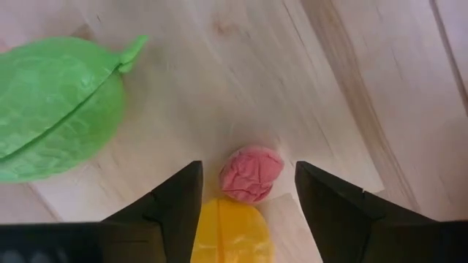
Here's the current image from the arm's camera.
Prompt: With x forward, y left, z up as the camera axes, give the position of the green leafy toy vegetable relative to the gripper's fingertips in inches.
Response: (-1.2, 2.8, 1.1)

